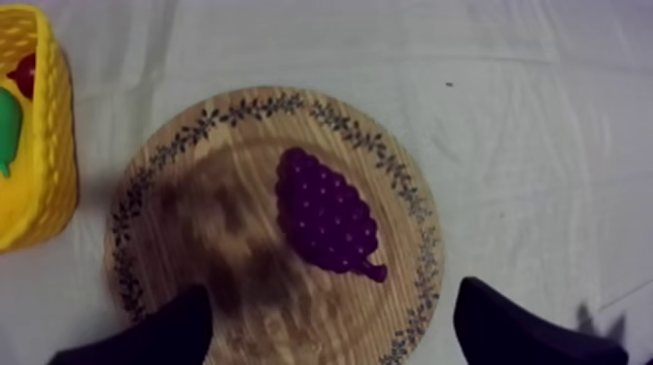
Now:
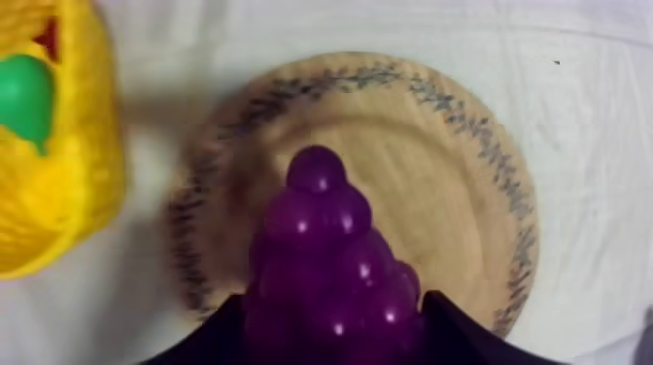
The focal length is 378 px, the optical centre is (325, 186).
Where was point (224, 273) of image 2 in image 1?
[158, 276]
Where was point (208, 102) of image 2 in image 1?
[146, 130]
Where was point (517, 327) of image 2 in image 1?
[434, 326]
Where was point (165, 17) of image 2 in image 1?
[115, 61]
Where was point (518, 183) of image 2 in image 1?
[415, 189]
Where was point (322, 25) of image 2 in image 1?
[239, 66]
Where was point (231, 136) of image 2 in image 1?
[164, 157]
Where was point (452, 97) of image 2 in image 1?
[348, 118]
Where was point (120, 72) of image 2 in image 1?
[78, 105]
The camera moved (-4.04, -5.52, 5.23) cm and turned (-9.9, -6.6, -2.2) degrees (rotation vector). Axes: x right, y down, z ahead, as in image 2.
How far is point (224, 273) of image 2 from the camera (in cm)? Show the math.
Match in image 1: (158, 276)
Lens distortion: too large to triangulate
Depth by eye ≈ 32.5 cm
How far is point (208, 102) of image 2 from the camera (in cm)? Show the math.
Match in image 1: (146, 130)
Lens distortion: too large to triangulate
Depth by eye ≈ 31.2 cm
